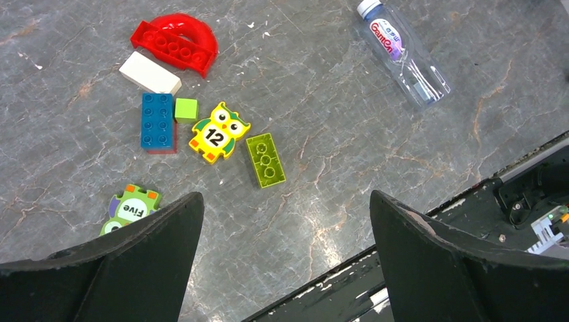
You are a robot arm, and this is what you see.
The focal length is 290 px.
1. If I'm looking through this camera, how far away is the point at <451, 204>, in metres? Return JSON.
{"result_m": 0.428}
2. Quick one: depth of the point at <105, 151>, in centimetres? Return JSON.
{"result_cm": 34.2}
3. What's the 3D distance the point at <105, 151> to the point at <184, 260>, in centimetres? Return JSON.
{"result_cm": 28.6}
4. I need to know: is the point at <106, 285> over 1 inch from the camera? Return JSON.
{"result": true}
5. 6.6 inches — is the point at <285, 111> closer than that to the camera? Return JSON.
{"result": false}
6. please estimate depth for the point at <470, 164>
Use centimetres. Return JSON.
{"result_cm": 44.6}
